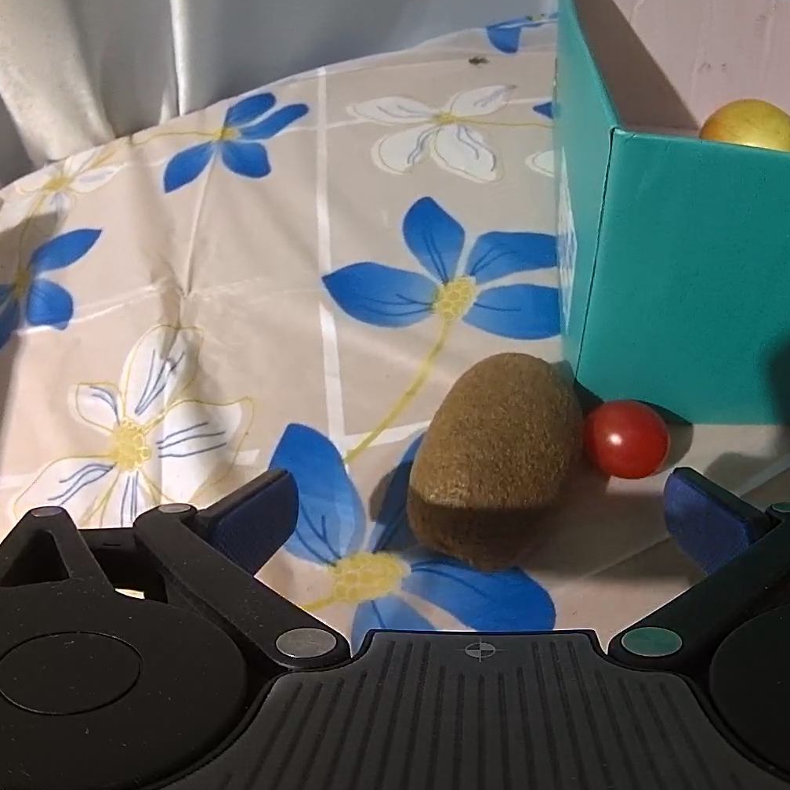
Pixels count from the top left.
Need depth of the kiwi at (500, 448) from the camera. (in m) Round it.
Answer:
0.15 m
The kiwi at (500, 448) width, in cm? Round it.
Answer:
4 cm
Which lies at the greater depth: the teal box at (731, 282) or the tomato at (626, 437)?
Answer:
the tomato
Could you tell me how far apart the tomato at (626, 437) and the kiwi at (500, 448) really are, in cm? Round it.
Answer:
4 cm
